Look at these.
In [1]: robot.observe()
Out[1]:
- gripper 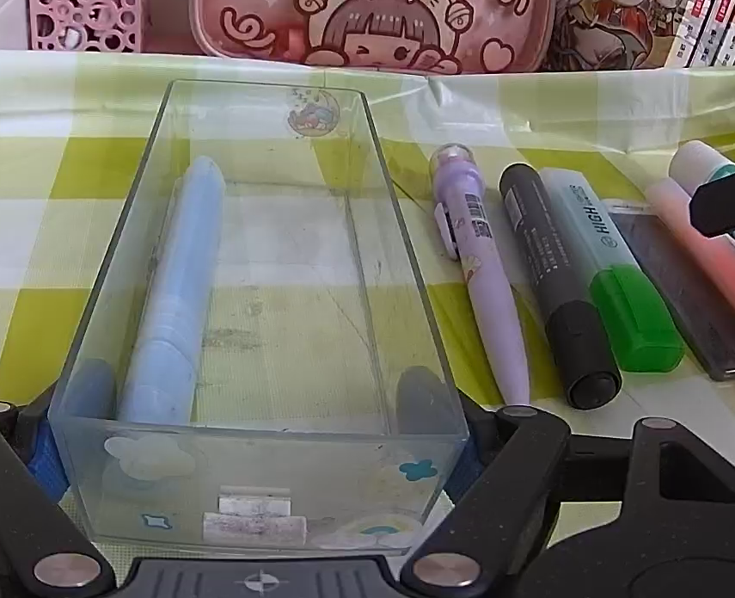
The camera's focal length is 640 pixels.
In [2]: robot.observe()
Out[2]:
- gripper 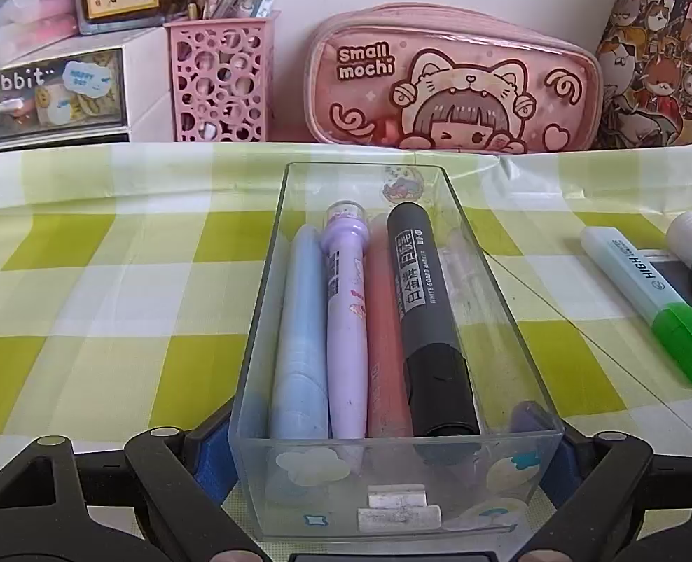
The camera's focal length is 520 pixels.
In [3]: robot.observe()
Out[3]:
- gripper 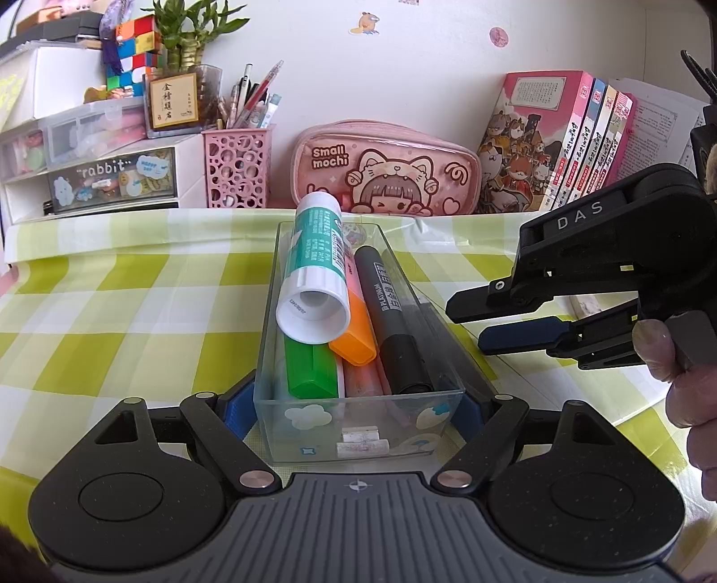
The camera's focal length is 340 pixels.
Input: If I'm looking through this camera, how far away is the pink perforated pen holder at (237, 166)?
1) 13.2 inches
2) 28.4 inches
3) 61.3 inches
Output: 1) 13.2 inches
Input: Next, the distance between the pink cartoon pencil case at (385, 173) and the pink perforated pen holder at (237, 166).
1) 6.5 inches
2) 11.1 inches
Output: 1) 6.5 inches
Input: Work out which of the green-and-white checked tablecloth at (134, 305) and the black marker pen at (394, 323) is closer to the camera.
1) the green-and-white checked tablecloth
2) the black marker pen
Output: 2) the black marker pen
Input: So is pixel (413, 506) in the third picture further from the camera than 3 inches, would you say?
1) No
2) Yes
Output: 1) No
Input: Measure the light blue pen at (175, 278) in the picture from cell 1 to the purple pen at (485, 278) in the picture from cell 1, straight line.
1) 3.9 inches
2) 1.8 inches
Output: 1) 3.9 inches
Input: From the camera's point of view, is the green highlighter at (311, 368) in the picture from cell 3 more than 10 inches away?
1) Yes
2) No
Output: 2) No
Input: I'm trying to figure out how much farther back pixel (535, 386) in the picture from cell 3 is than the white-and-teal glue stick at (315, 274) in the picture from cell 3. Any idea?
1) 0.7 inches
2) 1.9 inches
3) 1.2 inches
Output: 2) 1.9 inches
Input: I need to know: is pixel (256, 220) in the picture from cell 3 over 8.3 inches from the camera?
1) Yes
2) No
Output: 1) Yes
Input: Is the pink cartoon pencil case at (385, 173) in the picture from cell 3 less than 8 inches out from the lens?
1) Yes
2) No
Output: 2) No
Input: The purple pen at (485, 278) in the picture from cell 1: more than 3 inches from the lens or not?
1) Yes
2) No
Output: 1) Yes
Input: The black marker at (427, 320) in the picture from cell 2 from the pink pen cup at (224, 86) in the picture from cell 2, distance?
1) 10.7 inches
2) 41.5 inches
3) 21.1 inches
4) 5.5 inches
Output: 1) 10.7 inches
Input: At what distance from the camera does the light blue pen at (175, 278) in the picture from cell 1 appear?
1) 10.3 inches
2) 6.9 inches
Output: 2) 6.9 inches
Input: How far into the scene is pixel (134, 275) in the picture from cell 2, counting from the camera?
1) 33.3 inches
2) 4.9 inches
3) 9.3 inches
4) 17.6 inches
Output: 3) 9.3 inches
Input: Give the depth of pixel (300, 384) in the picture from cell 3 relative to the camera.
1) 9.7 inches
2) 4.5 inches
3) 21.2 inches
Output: 2) 4.5 inches
